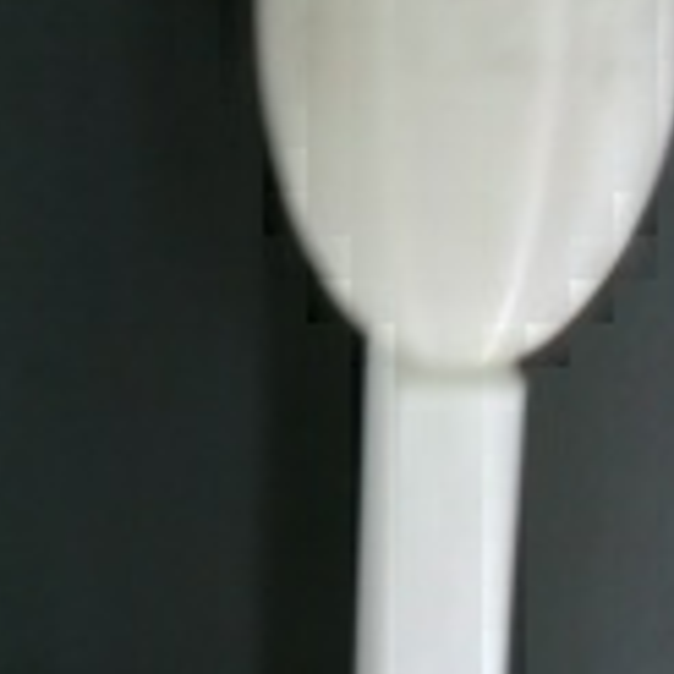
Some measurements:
How far does the surface at (194,413) lie from the point of view of this shot, in inches? Roughly is fine. Return JSON.
Answer: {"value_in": 7}
is the surface at (254,665) closer than 12 in to the camera
Return JSON.
Answer: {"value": true}
How far into the scene is the surface at (424,35), counting from the camera, in inches? Roughly is fine. Return JSON.
Answer: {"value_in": 4}
